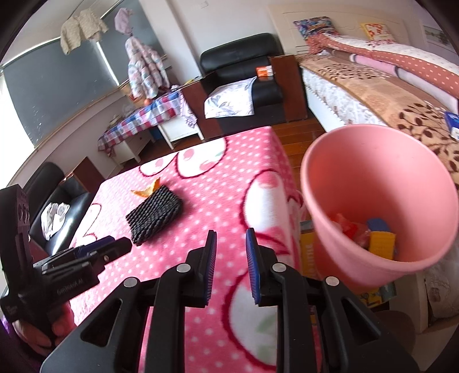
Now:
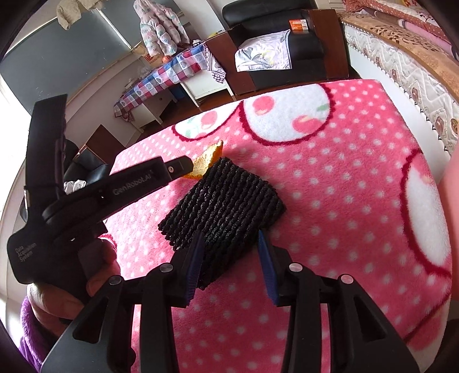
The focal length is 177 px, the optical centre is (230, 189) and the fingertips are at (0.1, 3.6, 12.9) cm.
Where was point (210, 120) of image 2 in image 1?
[160, 163]
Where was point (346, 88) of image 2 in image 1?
[239, 138]
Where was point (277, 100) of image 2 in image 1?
[196, 151]
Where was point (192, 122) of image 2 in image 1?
[149, 165]
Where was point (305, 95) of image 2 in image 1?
[212, 147]
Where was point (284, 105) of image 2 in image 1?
[199, 154]
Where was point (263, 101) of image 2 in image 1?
[188, 152]
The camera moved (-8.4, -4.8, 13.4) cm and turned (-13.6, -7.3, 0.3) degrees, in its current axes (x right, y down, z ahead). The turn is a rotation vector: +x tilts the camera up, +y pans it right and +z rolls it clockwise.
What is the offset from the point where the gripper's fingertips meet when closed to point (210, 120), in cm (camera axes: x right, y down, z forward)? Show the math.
Same point in image 1: (160, 163)
Lens distortion: too large to triangulate
Depth by eye ≈ 23.2 cm
Right of the camera ≈ -2.7 cm
Down from the camera ≈ -9.6 cm
From the fingertips = (right, down, depth) - fingertips = (-2.7, -9.6, 23.2) - (0.1, 3.6, 12.9) = (-2.8, -13.2, 10.3) cm
If I closed now, would that point be between the fingertips? no
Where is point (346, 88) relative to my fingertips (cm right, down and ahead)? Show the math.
Same point in image 1: (239, 138)
Lens distortion: too large to triangulate
Depth by eye ≈ 15.4 cm
Right of the camera ≈ 14.1 cm
Down from the camera ≈ -12.2 cm
From the fingertips = (right, down, depth) - fingertips = (14.1, -12.2, 15.4) - (0.1, 3.6, 12.9) = (14.0, -15.8, 2.5) cm
If I closed now, would that point be between the fingertips? no
